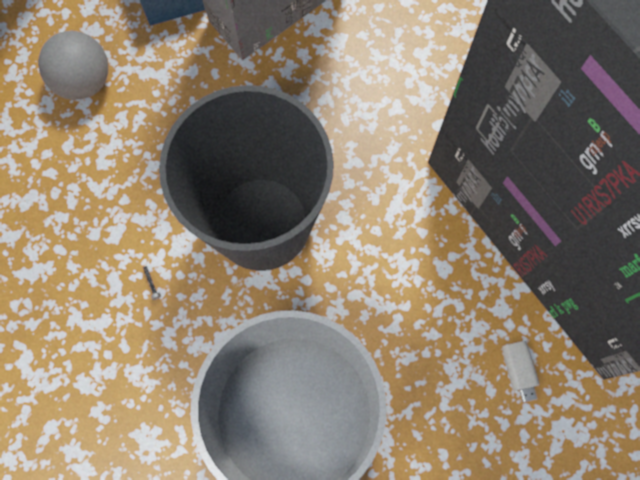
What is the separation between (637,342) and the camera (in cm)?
37.4

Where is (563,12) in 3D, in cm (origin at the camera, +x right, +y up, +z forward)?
(8.1, 7.6, 26.6)

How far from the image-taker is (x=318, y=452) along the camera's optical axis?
430 millimetres

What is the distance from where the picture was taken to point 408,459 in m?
0.433

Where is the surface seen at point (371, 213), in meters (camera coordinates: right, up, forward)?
(0.030, 0.016, 0.468)

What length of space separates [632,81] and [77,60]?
0.312 m

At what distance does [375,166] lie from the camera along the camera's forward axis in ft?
1.561

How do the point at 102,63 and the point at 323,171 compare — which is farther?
the point at 102,63

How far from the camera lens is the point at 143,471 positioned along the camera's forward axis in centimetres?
43.2

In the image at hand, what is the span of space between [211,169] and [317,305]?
0.320 feet

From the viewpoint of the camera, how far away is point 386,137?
1.576 ft

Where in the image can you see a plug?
(521,370)

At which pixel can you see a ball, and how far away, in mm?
[73,65], 452 mm

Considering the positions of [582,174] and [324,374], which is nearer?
[582,174]

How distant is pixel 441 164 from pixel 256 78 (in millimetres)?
127

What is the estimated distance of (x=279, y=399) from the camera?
17.22 inches

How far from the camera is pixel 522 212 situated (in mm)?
398

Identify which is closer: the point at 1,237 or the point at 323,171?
the point at 323,171

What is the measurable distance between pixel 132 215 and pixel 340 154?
0.128 meters
